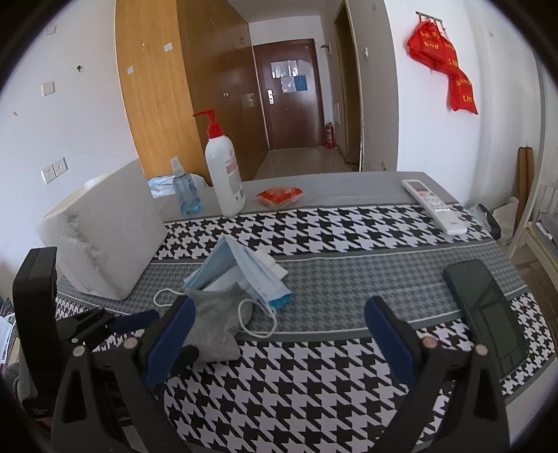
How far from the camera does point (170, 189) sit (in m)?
1.27

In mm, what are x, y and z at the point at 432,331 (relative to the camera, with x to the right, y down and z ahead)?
(154, 95, 159)

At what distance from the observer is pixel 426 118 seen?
3.003 feet

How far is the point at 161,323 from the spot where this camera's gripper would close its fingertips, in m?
0.07

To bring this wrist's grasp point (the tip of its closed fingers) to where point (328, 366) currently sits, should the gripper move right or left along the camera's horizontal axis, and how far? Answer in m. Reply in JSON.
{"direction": "right", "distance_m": 0.042}

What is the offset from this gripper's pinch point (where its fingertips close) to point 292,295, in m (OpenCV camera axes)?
(0.013, 0.028, 0.102)

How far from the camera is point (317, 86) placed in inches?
114.11

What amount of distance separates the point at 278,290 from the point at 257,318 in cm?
3.9

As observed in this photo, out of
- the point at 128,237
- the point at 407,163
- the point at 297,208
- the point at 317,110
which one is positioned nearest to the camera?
the point at 128,237

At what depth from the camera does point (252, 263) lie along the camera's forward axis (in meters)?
0.23

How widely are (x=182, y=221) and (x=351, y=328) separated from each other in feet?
1.22

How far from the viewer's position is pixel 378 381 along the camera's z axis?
0.452 ft

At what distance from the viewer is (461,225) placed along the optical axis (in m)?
0.25

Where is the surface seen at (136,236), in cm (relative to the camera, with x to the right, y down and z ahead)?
(-22.7, -0.1, 28.4)

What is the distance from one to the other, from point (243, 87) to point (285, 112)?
118.0 cm

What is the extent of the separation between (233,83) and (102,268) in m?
2.38

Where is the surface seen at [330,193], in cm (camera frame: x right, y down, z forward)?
(10.3, -8.8, 41.5)

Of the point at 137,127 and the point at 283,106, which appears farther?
the point at 283,106

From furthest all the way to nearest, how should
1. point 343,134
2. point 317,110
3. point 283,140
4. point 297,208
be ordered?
point 283,140 > point 317,110 > point 343,134 > point 297,208

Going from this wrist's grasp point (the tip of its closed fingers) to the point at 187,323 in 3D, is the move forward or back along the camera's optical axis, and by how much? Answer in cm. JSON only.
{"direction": "back", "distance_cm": 3.3}

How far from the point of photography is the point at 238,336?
0.20 meters

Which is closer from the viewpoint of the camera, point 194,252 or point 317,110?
point 194,252

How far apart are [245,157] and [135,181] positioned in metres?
2.17

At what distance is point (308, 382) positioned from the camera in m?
0.15

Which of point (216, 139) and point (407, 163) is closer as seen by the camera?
point (216, 139)

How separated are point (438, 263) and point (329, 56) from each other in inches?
139.07

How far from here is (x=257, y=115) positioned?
290.3 centimetres
